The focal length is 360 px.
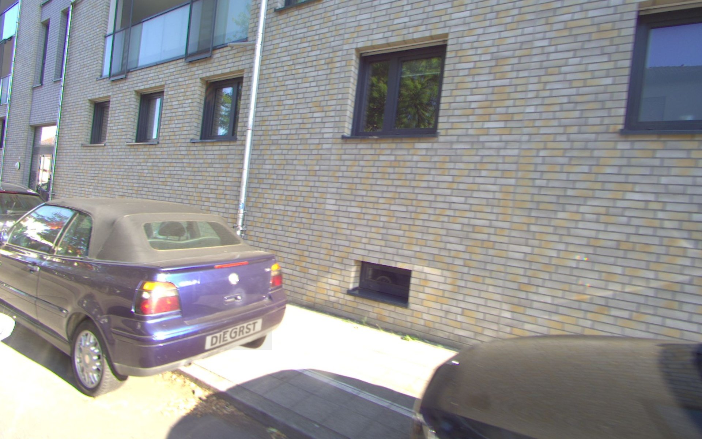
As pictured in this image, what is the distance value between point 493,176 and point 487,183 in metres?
0.10

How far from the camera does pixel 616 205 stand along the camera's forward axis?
362cm

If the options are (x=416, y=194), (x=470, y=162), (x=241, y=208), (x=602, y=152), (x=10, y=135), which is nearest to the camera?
(x=602, y=152)

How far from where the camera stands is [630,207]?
356 cm

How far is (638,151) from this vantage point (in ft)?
11.6

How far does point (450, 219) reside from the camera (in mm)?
4435

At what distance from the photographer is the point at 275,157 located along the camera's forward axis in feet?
19.7

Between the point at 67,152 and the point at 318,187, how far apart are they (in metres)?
9.76

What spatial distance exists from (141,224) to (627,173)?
455cm

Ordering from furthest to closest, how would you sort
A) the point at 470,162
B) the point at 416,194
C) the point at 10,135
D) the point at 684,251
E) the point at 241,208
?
the point at 10,135, the point at 241,208, the point at 416,194, the point at 470,162, the point at 684,251

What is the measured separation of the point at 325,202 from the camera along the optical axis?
5401 mm

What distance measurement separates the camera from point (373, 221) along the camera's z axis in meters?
4.99

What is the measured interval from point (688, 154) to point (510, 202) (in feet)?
5.13

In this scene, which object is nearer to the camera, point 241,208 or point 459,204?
point 459,204

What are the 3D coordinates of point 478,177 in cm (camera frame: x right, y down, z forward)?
(150, -59, 432)

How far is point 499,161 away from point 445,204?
78 cm

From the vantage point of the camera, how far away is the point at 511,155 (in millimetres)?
4107

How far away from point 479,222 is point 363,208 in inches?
62.1

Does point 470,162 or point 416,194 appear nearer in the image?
point 470,162

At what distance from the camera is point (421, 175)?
4.61m

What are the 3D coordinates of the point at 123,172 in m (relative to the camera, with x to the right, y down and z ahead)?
(-5.63, -1.35, 8.85)

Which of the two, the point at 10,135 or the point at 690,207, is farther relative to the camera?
the point at 10,135

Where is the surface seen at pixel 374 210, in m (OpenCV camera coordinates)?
(0.31, -0.25, 4.98)
